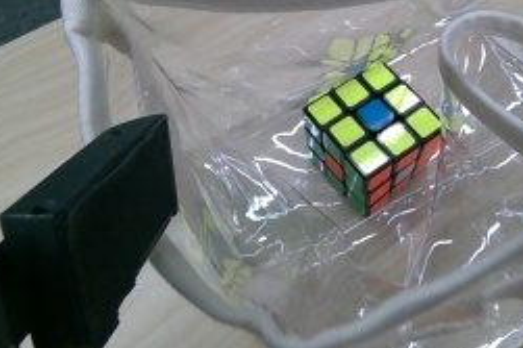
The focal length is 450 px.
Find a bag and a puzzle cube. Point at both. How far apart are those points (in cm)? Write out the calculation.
Bag: at (344, 307), depth ≈ 24.9 cm
Puzzle cube: at (371, 121), depth ≈ 24.4 cm
Offset across the image ≈ 10.3 cm
Depth offset = 24.9 − 24.4 = 0.5 cm
Total distance = √(offset across the image² + depth offset²) = √(10.3² + 0.5²) = 10.3 cm
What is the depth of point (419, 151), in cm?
24.8
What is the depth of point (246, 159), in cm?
28.8
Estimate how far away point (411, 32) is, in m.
0.34
